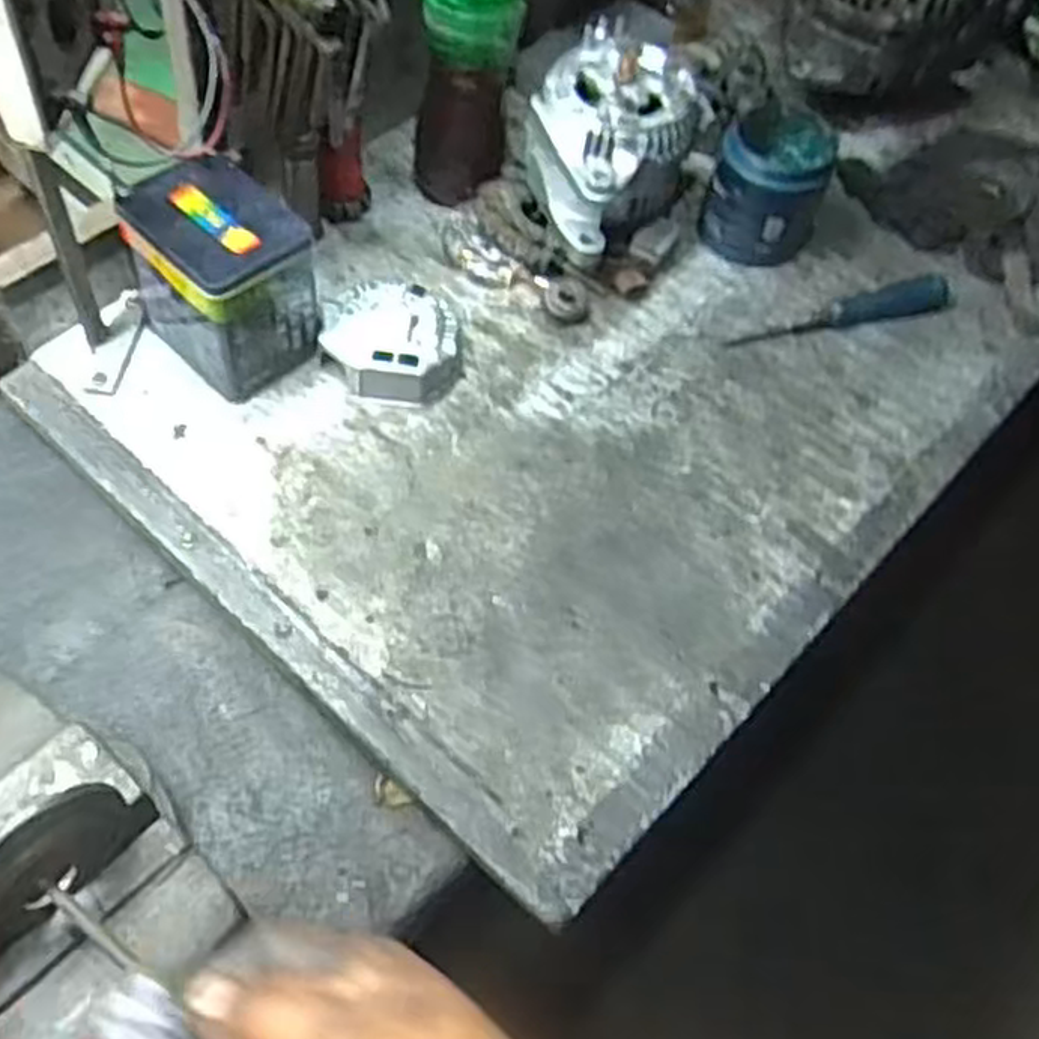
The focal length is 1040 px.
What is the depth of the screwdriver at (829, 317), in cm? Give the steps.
Opposite edges: (725, 341), (952, 295)
Physical size across the view ≈ 19.3 cm
Size in the image = √((952 − 725)² + (341 − 295)²) = 232 px
Depth = focal length × physical size / size in the image = 1040 × 19.3 / 232 = 86.5 cm
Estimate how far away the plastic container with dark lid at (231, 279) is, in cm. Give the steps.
Opposite edges: (227, 157), (227, 401)
Physical size across the view ≈ 18.4 cm
Size in the image = 401 − 157 = 244 px
Depth = focal length × physical size / size in the image = 1040 × 18.4 / 244 = 78.4 cm
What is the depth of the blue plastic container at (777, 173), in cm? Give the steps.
Opposite edges: (792, 105), (746, 267)
Physical size across the view ≈ 14.3 cm
Size in the image = √((792 − 746)² + (267 − 105)²) = 168 px
Depth = focal length × physical size / size in the image = 1040 × 14.3 / 168 = 88.5 cm
